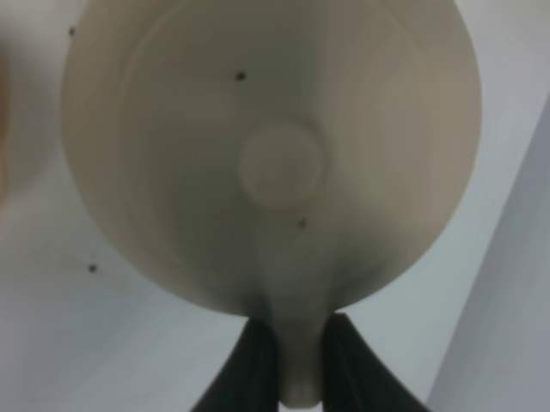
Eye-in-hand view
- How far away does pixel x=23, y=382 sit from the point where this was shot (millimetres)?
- I'd estimate 202 mm.
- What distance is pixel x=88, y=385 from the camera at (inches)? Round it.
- That's 9 in.
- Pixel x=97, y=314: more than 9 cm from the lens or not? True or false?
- True.
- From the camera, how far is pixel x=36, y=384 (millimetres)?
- The camera is 207 mm from pixel x=36, y=384.
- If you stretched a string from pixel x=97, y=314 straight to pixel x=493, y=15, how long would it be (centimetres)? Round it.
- Roughly 22 cm in a straight line.
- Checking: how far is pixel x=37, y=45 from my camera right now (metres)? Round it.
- Depth: 0.15 m.
